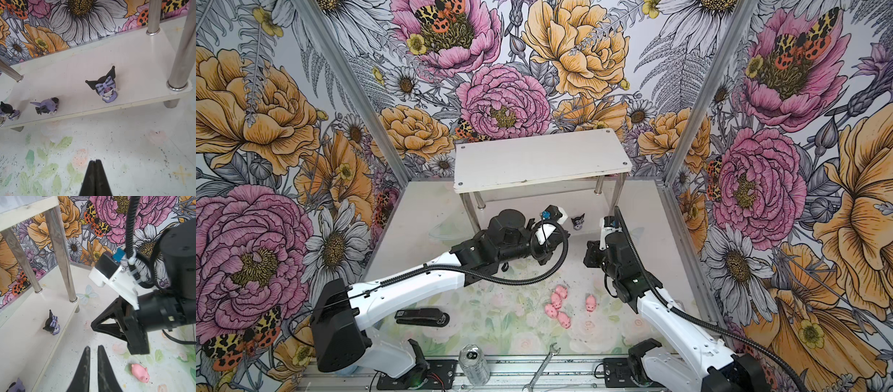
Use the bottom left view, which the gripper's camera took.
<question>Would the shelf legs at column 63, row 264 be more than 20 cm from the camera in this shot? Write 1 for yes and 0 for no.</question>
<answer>1</answer>
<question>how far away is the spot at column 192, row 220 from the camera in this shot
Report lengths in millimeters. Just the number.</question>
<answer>114</answer>
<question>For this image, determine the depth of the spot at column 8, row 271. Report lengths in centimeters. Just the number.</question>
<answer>47.6</answer>
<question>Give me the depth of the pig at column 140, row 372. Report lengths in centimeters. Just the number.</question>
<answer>30.0</answer>
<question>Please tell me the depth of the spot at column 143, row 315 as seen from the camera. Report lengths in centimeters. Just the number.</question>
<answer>16.7</answer>
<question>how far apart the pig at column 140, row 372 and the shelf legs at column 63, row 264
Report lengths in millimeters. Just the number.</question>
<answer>339</answer>
